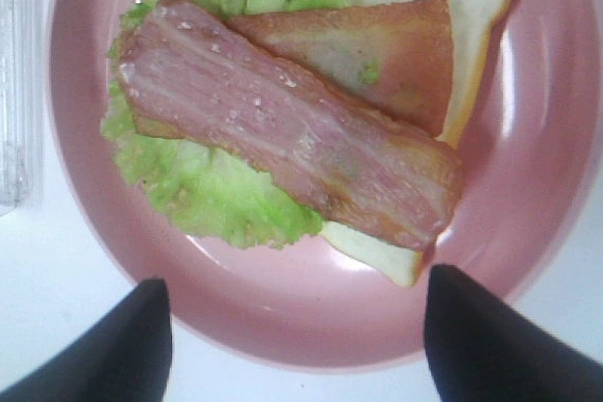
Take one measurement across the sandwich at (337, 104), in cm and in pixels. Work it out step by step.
Real size ~ 13.9 cm
Edges: (109, 53), (461, 133)
Apparent size = sqrt((461 - 109)**2 + (133 - 53)**2) = 361 px
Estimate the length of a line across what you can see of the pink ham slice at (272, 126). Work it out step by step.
Real size ~ 13.9 cm
Edges: (121, 41), (446, 224)
Apparent size = sqrt((446 - 121)**2 + (224 - 41)**2) = 373 px
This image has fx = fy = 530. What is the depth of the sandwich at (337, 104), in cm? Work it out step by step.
Depth = focal length * real size / apparent size = 530 * 13.9 / 361 = 20.4 cm
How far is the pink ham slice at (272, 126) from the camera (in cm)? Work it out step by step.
Depth = focal length * real size / apparent size = 530 * 13.9 / 373 = 19.8 cm
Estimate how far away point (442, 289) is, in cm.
10.6
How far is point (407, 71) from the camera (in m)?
0.165
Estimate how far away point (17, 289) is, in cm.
30.3
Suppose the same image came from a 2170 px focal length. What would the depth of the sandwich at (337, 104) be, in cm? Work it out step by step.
Depth = focal length * real size / apparent size = 2170 * 13.9 / 361 = 83.6 cm
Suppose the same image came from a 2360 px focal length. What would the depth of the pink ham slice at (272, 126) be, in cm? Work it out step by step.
Depth = focal length * real size / apparent size = 2360 * 13.9 / 373 = 87.9 cm
